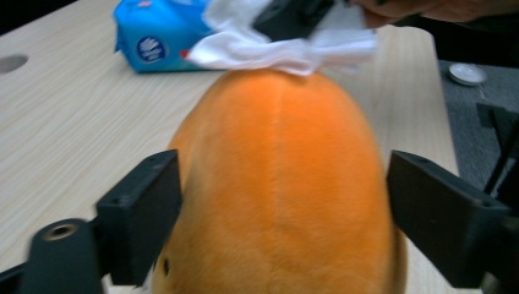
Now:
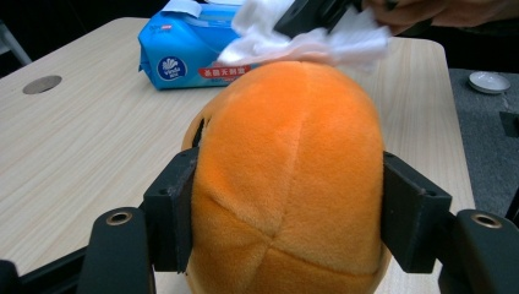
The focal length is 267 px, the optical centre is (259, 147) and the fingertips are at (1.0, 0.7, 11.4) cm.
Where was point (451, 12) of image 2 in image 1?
[443, 7]
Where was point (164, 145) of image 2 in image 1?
[143, 132]
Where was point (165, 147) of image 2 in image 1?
[144, 135]
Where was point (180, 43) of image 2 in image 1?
[160, 22]
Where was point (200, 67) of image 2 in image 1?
[182, 49]
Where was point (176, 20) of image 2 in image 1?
out of view
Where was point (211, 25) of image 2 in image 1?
[194, 3]
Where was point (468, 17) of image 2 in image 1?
[459, 13]
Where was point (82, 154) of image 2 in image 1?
[52, 141]
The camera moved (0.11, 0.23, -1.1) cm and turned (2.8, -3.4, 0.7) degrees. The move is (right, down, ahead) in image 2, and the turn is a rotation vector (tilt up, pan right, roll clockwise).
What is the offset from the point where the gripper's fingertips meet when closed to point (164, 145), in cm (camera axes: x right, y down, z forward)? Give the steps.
Same point in image 1: (143, 132)
Lens distortion: small
Without the rotation = (143, 132) rotated by (-2.8, 3.4, -0.7) degrees = (161, 147)
Shift in x = 161 − 164 = -3 px, too small to triangulate
Depth ≈ 26.4 cm
Right of the camera = (x − centre x) × depth / focal length = (164 − 259) × 26.4 / 267 = -9.4 cm
Down from the camera = (y − centre y) × depth / focal length = (145 − 147) × 26.4 / 267 = -0.2 cm
Offset = (right, down, depth) − fingertips = (-9.4, -0.2, 26.4) − (1.0, 0.7, 11.4) = (-10.4, -0.9, 15.0) cm
Between the fingers? no
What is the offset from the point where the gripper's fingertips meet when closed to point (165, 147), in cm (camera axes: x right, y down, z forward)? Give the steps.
Same point in image 1: (144, 135)
Lens distortion: small
Without the rotation = (144, 135) rotated by (-2.8, 3.4, -0.7) degrees = (162, 149)
Shift in x = 162 − 165 = -3 px, too small to triangulate
Depth ≈ 26.1 cm
Right of the camera = (x − centre x) × depth / focal length = (165 − 259) × 26.1 / 267 = -9.2 cm
Down from the camera = (y − centre y) × depth / focal length = (147 − 147) × 26.1 / 267 = 0.0 cm
Offset = (right, down, depth) − fingertips = (-9.2, 0.0, 26.1) − (1.0, 0.7, 11.4) = (-10.2, -0.7, 14.7) cm
Between the fingers? no
